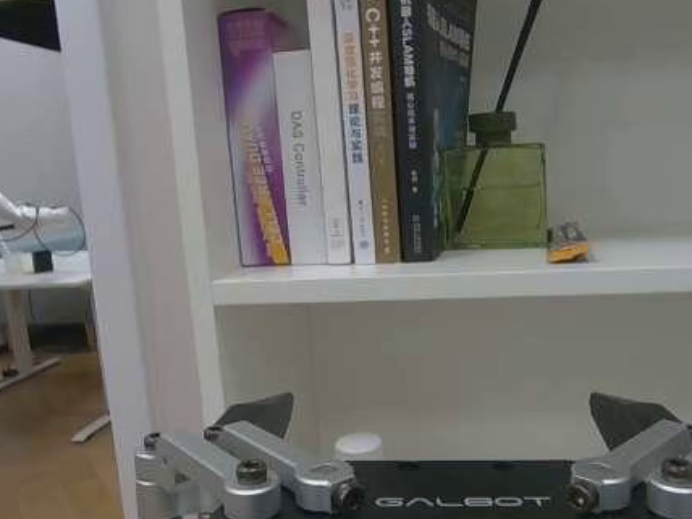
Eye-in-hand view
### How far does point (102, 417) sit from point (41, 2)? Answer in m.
3.72

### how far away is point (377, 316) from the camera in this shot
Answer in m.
0.71

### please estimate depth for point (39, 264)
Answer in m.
3.14

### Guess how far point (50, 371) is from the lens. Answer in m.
3.87

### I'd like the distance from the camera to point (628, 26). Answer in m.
0.60

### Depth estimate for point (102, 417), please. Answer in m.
3.01

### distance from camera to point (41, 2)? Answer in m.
5.19

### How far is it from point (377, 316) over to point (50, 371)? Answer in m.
3.66

